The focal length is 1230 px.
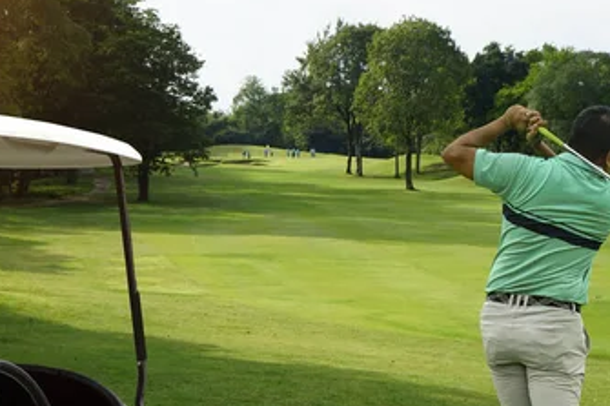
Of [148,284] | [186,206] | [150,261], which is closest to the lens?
[148,284]

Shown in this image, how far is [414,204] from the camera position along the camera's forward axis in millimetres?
60421

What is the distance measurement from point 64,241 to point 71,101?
22260 millimetres

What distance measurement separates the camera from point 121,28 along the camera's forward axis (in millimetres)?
61544

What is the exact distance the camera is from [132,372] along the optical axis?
11677 millimetres

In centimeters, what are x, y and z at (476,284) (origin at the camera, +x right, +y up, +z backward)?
(381, -183, -2723)

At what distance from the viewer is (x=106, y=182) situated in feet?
227

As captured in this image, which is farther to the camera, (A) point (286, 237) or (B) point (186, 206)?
(B) point (186, 206)

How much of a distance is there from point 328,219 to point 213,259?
17.1m

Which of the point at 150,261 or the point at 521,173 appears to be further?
the point at 150,261

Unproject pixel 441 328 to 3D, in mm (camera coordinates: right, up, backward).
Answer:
(2239, -2060, -20056)

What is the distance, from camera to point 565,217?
5318mm

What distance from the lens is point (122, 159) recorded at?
5.27 meters

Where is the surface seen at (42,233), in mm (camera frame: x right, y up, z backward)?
(-8371, -990, -39503)

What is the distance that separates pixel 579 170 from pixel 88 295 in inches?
679

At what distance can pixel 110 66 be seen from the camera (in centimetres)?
5756

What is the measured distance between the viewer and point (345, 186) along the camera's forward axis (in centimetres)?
7665

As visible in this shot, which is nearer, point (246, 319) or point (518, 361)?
point (518, 361)

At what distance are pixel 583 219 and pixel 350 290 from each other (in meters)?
20.4

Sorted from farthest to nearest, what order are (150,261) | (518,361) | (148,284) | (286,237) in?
1. (286,237)
2. (150,261)
3. (148,284)
4. (518,361)

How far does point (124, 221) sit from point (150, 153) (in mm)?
51990

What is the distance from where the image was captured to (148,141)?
5636cm

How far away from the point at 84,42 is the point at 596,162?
47997 millimetres
